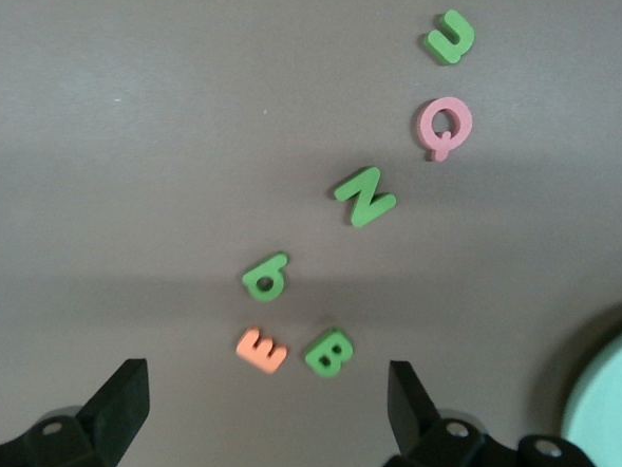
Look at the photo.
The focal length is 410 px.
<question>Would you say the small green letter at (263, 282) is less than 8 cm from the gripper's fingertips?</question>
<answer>No.</answer>
